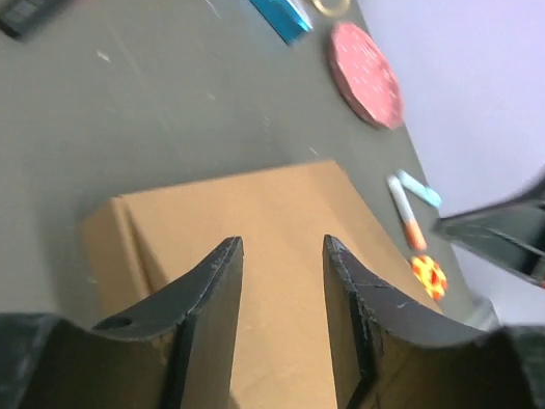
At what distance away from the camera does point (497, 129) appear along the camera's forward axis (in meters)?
0.71

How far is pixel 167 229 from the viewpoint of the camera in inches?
10.10

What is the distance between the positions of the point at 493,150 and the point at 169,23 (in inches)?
23.45

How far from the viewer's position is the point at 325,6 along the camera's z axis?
615 millimetres

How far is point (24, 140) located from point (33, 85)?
0.153 feet

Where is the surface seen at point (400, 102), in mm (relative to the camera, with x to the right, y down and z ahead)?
(232, -186, 727)

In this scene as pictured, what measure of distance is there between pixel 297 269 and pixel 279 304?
0.125 ft

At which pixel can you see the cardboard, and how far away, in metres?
[252, 203], 0.314 metres

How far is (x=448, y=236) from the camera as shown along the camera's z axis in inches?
13.09

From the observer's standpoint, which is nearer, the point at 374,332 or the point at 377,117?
the point at 374,332

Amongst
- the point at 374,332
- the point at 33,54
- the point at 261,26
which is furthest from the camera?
the point at 261,26

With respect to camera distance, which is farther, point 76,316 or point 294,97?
point 294,97

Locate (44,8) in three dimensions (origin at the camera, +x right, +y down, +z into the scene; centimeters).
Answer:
(-17.5, -15.0, 30.7)

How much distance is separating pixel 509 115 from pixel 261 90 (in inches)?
18.83

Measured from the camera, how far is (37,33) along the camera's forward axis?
1.021 ft

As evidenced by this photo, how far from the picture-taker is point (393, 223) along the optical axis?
612 mm

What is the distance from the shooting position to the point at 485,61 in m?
0.71

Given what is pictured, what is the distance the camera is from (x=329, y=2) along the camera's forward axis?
24.32 inches
